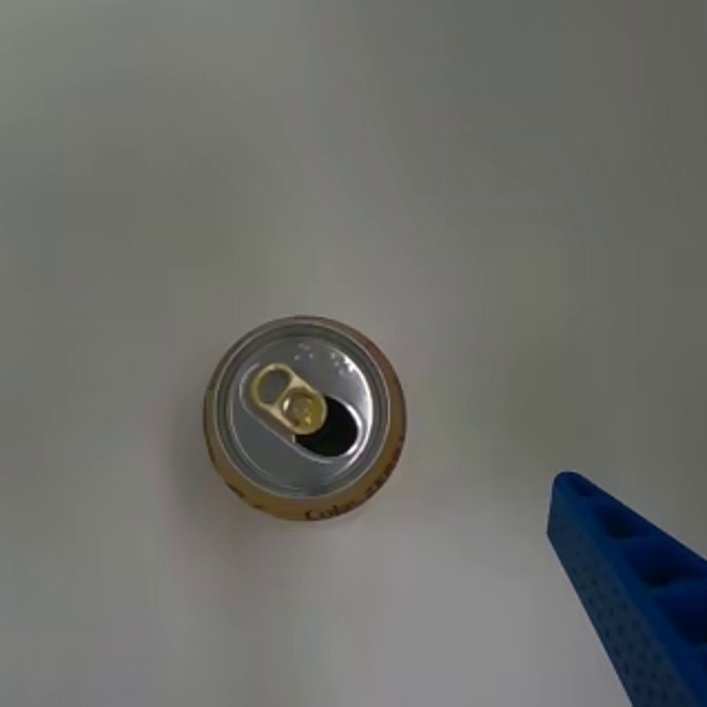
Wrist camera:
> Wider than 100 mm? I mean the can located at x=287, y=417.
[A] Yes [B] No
B
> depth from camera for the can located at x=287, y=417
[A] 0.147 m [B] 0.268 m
B
